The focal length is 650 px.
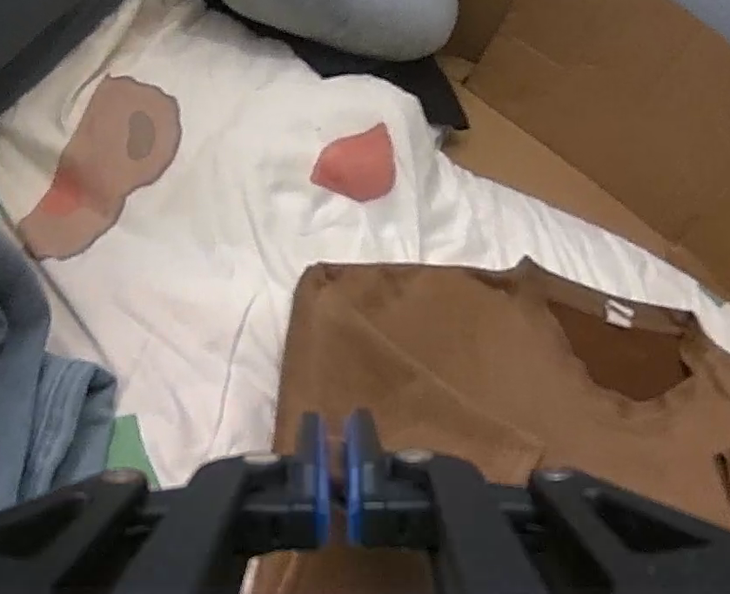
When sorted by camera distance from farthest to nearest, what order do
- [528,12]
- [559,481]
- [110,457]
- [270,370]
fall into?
1. [528,12]
2. [270,370]
3. [110,457]
4. [559,481]

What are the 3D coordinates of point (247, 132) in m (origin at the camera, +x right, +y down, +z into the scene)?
(-0.080, -0.112, 0.424)

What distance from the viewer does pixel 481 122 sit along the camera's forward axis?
65.4cm

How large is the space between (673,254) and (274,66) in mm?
463

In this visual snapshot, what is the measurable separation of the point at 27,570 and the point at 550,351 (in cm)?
44.5

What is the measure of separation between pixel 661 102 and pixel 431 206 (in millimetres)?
287

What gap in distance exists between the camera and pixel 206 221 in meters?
0.410

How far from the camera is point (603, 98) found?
60.9 cm

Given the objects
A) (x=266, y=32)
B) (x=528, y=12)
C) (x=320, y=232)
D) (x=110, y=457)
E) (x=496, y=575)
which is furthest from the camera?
(x=528, y=12)

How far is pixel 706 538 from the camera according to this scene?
7.1 centimetres

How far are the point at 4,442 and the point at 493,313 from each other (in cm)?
33.6

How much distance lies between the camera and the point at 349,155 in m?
0.450

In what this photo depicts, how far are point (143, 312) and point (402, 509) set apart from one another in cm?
30.8

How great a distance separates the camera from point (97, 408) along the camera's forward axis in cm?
31.8

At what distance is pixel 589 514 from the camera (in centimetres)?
8.1

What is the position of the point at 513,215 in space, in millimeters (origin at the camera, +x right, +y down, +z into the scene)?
(130, -70, 547)

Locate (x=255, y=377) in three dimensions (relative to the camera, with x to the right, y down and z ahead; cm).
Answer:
(-6.5, 4.8, 37.8)

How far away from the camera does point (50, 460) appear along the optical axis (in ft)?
0.929

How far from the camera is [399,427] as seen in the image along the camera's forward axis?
1.291ft

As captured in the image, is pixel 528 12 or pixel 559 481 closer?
pixel 559 481

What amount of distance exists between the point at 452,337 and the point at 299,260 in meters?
0.117

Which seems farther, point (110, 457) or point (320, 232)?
point (320, 232)
